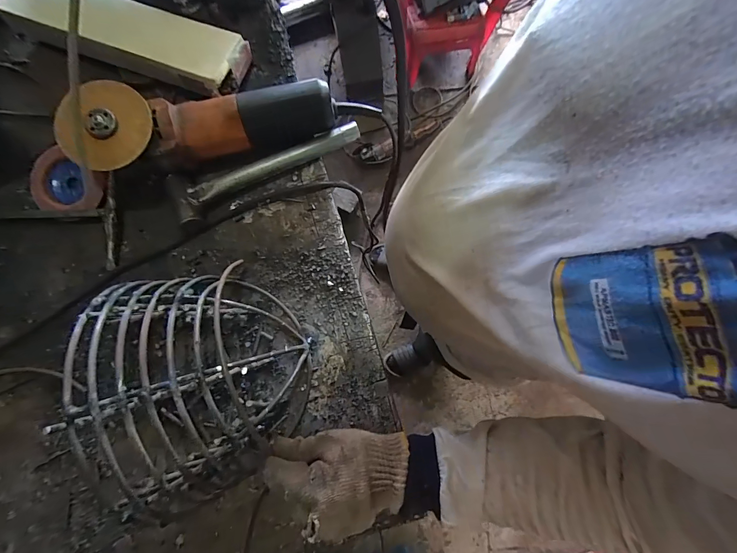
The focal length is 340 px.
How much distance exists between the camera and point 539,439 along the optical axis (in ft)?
0.979

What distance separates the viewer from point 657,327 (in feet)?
0.515

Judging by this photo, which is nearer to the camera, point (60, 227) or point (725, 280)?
point (725, 280)

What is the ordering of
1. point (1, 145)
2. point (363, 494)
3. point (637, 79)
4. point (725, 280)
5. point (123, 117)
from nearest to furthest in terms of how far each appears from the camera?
point (725, 280) < point (637, 79) < point (363, 494) < point (123, 117) < point (1, 145)

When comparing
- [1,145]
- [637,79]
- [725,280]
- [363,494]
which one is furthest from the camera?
[1,145]

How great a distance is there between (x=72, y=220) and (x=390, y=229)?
0.391 m

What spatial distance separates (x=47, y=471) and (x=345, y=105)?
53.8 centimetres

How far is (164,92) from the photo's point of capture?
18.11 inches

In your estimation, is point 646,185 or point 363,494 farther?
point 363,494

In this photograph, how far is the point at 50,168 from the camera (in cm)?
42.1

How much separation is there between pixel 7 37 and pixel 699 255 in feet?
2.488

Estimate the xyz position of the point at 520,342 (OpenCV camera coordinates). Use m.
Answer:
(0.106, 0.047, 0.239)

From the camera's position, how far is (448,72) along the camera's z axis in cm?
145.2

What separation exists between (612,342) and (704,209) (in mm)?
75

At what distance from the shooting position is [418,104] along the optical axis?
1.436 metres

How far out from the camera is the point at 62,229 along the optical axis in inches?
16.49

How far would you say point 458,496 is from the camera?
11.39 inches

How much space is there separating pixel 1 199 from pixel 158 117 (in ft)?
0.803

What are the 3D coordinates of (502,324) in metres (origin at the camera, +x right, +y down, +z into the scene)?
(0.099, 0.035, 0.251)

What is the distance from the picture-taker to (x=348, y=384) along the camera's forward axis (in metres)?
0.383

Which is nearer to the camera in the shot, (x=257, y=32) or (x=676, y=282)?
(x=676, y=282)

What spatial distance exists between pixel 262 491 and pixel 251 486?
0.015 meters

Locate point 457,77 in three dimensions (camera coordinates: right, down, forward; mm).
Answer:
(386, -862, 1474)
